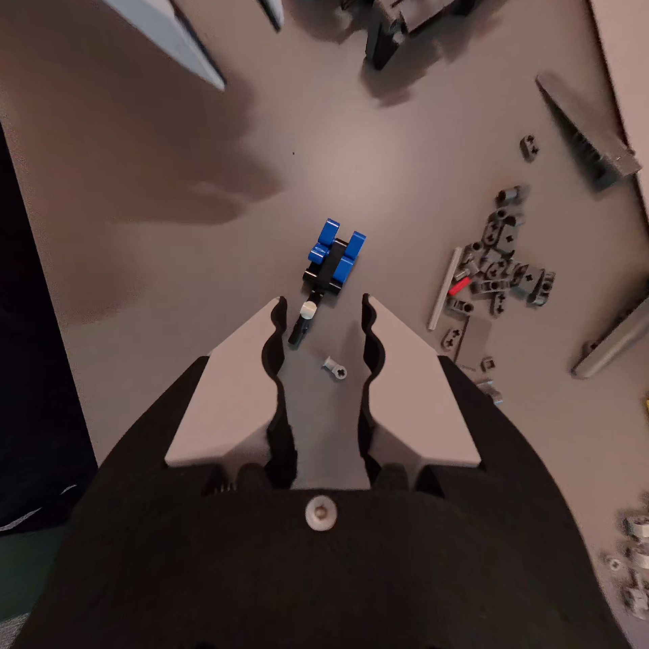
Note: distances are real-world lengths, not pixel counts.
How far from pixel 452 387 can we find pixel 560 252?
167mm

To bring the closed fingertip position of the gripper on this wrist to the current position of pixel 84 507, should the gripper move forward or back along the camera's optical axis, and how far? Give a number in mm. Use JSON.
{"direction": "back", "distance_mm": 99}

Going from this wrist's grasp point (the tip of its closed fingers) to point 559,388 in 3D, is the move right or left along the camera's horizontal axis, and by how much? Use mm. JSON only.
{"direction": "right", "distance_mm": 154}

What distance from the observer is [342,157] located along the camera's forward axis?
0.177 meters

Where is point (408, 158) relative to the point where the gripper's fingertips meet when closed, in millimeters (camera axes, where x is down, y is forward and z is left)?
(-94, 25, -54)

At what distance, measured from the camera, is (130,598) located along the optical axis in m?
0.040

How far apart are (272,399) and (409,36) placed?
24.2cm

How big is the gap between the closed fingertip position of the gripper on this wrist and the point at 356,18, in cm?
18.6

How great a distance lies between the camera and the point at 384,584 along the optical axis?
0.041 m

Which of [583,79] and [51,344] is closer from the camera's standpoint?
[583,79]

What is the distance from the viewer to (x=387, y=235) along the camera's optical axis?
0.177 meters

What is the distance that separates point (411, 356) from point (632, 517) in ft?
0.732

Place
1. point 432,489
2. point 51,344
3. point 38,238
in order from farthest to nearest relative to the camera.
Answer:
1. point 51,344
2. point 38,238
3. point 432,489

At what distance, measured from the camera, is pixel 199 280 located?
175mm

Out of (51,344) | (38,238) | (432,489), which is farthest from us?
(51,344)

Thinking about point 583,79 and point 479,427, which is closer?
point 479,427

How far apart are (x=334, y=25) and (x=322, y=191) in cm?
10.8

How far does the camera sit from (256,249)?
0.577ft

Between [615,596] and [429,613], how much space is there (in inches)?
10.37

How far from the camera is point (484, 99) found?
0.178m

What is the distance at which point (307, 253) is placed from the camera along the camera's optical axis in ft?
0.579

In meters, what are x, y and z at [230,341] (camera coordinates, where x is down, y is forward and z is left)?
(0.006, 0.098, 0.034)

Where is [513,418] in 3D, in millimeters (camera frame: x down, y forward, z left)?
(62, 179, -124)

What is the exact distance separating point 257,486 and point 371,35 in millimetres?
234

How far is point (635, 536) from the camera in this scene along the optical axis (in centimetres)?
17.4

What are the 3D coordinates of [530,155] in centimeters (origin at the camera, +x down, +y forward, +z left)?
(-10.9, 17.5, -13.2)
